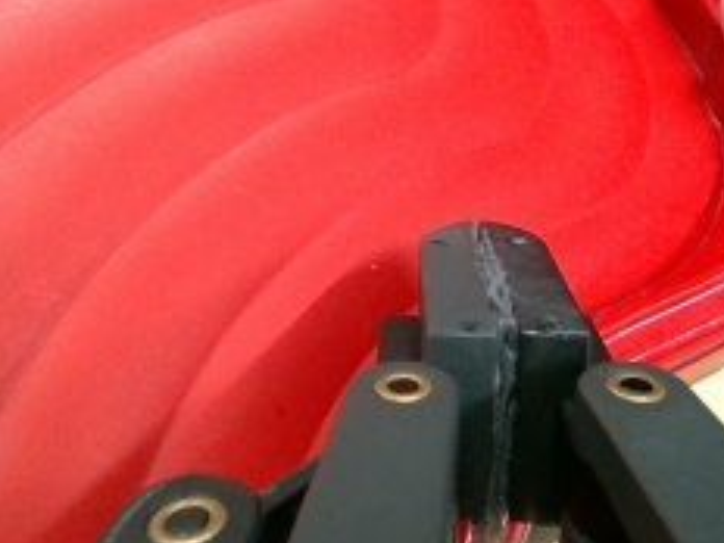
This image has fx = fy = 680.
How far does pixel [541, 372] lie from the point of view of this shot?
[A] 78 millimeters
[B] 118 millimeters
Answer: A
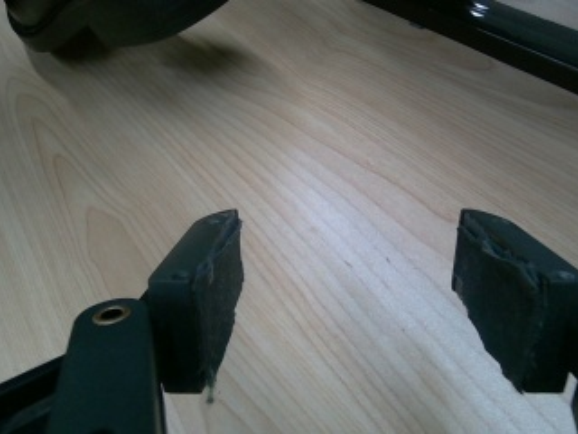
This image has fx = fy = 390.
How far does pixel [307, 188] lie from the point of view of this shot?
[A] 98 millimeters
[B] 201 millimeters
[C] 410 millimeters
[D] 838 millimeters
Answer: B
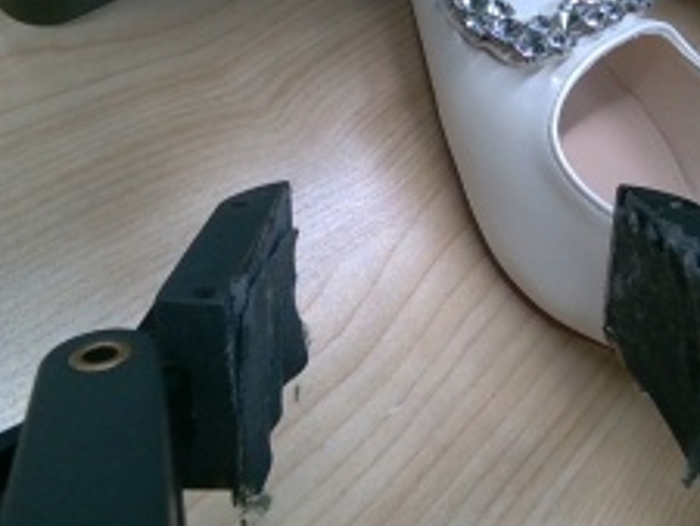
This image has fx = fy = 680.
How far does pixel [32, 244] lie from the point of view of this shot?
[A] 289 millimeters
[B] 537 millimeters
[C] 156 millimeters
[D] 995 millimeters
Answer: C
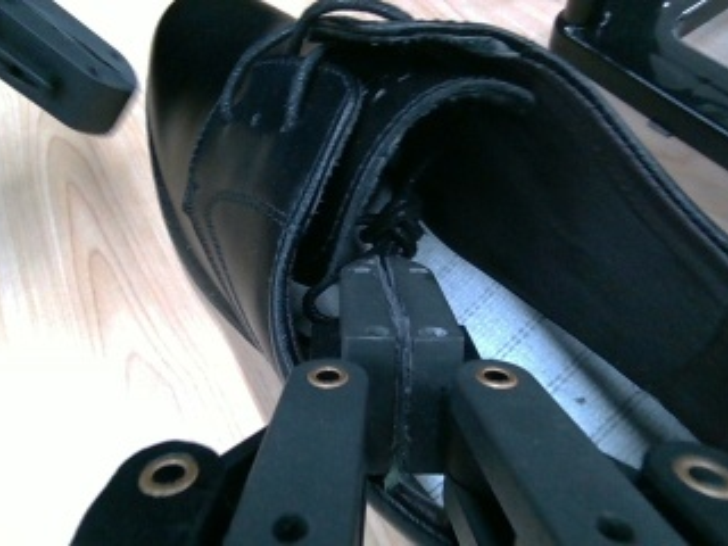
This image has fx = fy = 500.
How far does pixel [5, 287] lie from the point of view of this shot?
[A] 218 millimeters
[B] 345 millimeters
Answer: A
